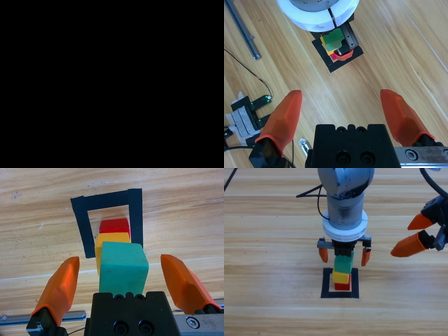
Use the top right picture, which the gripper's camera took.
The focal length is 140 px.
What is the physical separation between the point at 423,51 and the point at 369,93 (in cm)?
17.6

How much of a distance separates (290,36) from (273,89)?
0.152 meters

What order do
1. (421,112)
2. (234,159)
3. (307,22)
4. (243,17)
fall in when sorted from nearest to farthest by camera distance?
(307,22) < (421,112) < (234,159) < (243,17)

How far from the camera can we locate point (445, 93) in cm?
33.9

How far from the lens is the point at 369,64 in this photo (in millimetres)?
359

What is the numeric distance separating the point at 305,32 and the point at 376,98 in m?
0.261

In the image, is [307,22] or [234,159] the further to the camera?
[234,159]

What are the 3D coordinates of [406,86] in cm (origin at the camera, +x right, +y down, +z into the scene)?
(17.9, 0.0, 34.7)

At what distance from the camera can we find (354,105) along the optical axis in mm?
353

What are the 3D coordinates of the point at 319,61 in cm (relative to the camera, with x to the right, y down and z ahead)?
(-4.3, -6.9, 36.8)

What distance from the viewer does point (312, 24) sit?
0.126 metres

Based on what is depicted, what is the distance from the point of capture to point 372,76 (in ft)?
1.167

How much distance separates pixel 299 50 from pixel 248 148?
29.8 cm

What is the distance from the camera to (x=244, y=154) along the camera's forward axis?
14.31 inches

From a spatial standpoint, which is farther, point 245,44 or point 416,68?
point 245,44

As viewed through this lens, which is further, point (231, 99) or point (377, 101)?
point (231, 99)

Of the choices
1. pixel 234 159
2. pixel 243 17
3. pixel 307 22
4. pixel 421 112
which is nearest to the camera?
pixel 307 22

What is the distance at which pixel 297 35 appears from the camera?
0.378 metres

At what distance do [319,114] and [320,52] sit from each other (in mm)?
163

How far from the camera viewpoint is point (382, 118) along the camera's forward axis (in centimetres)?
34.6

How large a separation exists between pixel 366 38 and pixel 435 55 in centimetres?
18.3

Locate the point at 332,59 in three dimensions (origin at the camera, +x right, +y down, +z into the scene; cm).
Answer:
(-0.8, -7.2, 36.7)

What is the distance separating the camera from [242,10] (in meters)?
0.395
